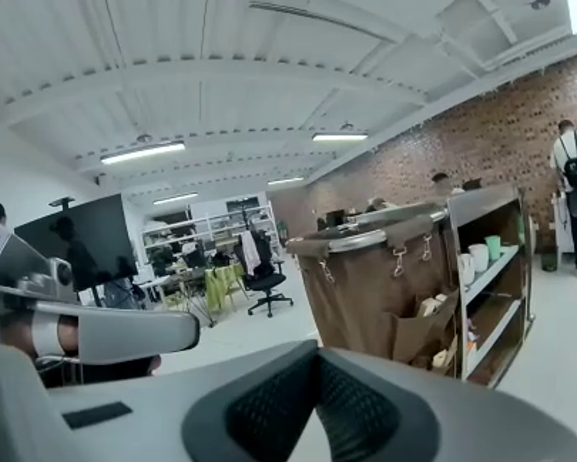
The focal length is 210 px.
Guess how far the point at <191, 124> is from the lens. (in m) Leave out the unit. 3.0
Compare the depth of the point at <364, 36> and the point at <495, 126>. Which is farther? point at <495, 126>
Please tell me the depth of the point at <170, 123> as seen from the camera. (in m) Leave out the unit. 2.8
Is the point at <311, 77> farther from the camera than the point at <165, 228>, or is it the other way around? point at <165, 228>
Guess how far the point at <408, 186> is from the lens. (in m) Leave out the unit. 3.7
